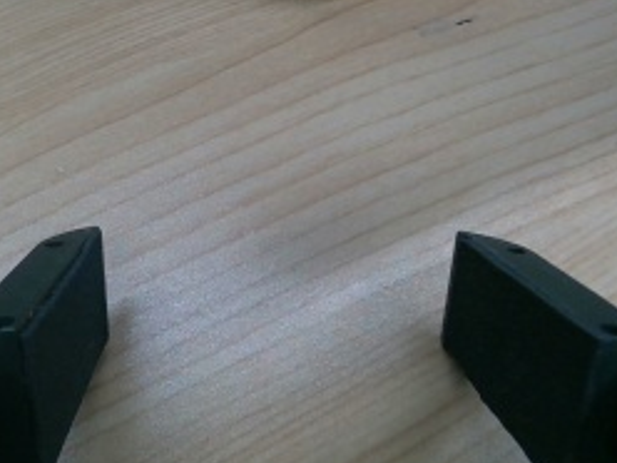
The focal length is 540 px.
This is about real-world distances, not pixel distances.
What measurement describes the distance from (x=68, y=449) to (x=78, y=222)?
0.047 metres

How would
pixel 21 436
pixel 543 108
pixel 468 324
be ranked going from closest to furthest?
pixel 21 436 < pixel 468 324 < pixel 543 108

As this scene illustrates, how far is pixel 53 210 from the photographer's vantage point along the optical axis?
0.112 meters

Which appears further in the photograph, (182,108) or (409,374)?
(182,108)

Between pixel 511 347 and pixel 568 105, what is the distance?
0.093 metres

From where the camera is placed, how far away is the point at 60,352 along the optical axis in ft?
0.233

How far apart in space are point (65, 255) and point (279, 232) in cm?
5.0

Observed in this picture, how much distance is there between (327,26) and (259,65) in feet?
0.081

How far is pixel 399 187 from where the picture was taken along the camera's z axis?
129mm

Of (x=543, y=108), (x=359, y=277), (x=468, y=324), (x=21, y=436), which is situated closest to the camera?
(x=21, y=436)

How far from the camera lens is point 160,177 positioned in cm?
12.1

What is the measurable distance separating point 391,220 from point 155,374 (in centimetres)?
6.1

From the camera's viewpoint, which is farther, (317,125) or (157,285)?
(317,125)

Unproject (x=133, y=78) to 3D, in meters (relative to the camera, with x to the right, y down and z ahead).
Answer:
(-0.045, -0.039, 0.134)

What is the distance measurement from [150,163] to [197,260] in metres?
0.028

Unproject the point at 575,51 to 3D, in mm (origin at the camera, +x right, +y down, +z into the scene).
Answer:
(72, -49, 160)

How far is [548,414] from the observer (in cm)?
7.1

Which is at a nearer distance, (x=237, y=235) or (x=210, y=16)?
(x=237, y=235)

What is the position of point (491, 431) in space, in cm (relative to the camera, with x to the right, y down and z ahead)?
(3.3, 3.6, 10.4)

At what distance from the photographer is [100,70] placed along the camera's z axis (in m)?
0.134

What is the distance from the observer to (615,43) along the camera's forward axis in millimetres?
163

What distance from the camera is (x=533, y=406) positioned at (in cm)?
7.4

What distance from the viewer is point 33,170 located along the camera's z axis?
11.6 cm
